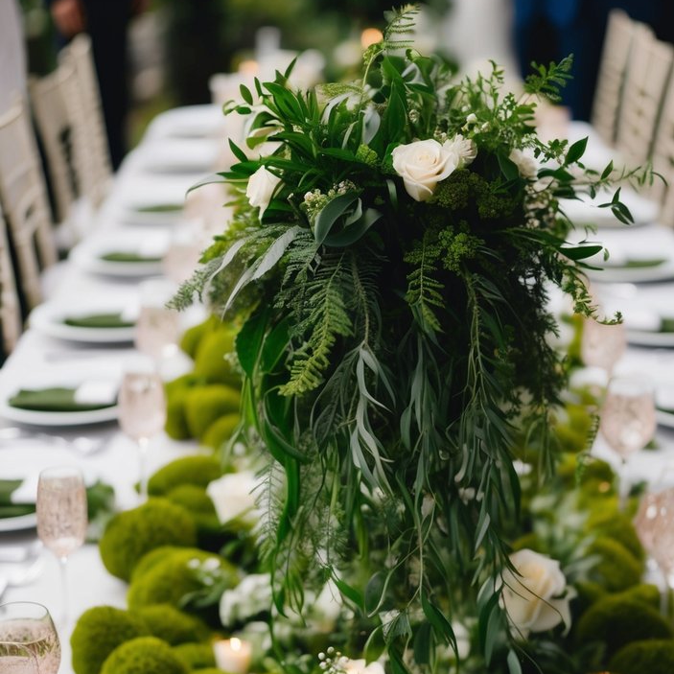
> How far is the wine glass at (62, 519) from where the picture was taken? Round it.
8 ft
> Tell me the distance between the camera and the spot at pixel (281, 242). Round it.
7 ft
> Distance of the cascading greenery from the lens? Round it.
7 ft
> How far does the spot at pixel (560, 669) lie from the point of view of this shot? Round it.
8 ft
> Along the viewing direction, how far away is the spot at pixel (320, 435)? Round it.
7 ft
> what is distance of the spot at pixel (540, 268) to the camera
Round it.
7 ft
